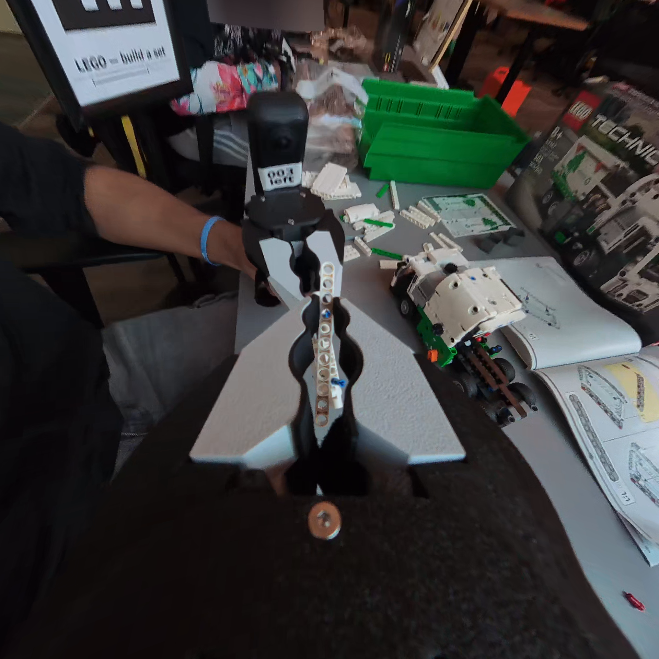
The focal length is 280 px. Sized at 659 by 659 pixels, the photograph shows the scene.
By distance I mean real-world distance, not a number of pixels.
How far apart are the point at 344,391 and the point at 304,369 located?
151 millimetres

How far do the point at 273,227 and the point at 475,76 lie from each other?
5.039 meters

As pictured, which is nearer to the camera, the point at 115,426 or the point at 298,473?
the point at 298,473

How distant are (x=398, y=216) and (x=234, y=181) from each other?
0.804 metres

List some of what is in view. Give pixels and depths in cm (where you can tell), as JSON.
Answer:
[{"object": "open instruction booklet", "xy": [577, 321], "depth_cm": 37.8}, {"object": "green bin", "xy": [435, 142], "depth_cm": 48.6}, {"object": "long white holed beam", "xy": [322, 360]}]

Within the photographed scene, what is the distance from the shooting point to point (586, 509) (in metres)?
0.265

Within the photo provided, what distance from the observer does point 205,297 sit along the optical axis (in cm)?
52.4

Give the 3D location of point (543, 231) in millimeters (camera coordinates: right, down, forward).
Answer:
(380, -173, 491)

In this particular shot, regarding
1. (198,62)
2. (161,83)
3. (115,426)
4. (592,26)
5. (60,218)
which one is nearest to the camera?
(115,426)

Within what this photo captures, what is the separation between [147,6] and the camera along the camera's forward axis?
400 millimetres

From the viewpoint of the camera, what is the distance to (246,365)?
90 mm

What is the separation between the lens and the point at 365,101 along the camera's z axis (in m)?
0.532

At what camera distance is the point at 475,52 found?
4.125m

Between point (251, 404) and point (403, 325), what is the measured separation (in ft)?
1.008

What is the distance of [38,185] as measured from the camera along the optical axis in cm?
33.6

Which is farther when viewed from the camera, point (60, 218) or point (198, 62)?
point (198, 62)

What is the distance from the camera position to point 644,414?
314 millimetres

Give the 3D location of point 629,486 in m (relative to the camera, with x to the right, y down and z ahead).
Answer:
(0.303, 0.158, 0.279)
